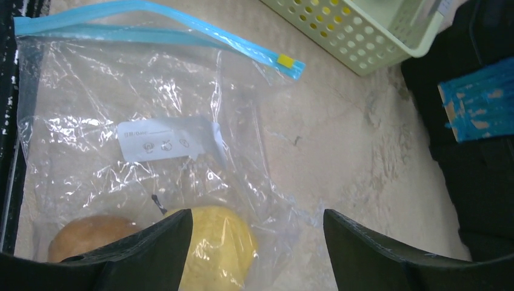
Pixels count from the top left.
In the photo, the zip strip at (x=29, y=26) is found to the left of the gripper.
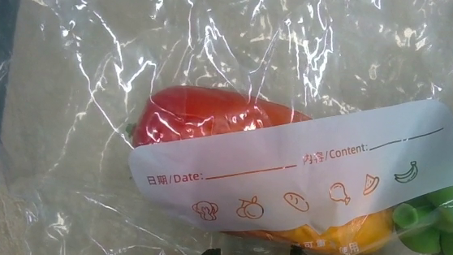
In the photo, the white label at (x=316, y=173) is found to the right of the gripper.
